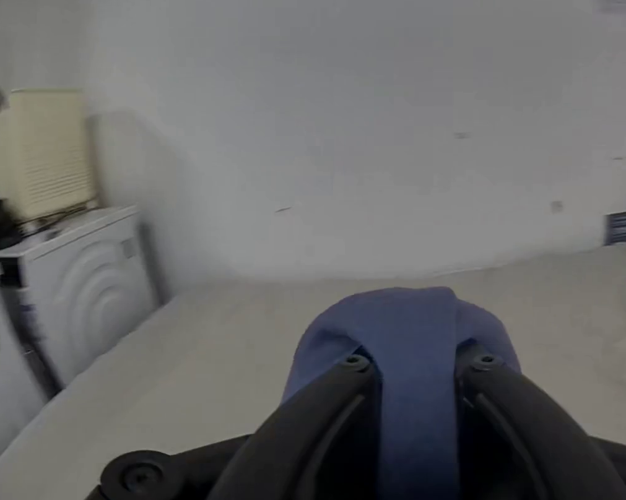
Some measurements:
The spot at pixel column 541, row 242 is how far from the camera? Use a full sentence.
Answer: The spot at pixel column 541, row 242 is at a depth of 107.4 cm.
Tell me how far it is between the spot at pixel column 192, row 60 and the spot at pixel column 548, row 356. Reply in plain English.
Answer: Straight-line distance, the spot at pixel column 192, row 60 to the spot at pixel column 548, row 356: 146.4 cm.
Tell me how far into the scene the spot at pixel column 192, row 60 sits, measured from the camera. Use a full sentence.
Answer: The distance between the lens and the spot at pixel column 192, row 60 is 119.1 cm.
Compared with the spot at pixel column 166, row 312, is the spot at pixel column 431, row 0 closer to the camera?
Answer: yes
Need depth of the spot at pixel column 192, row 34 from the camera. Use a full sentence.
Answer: The range from the camera to the spot at pixel column 192, row 34 is 115.8 cm.
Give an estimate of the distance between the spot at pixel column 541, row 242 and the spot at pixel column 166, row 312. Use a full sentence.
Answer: The spot at pixel column 166, row 312 lies at a distance from the spot at pixel column 541, row 242 of about 135.0 cm.
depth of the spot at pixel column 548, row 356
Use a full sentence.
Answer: From where the picture was taken, the spot at pixel column 548, row 356 is about 61.2 cm away.
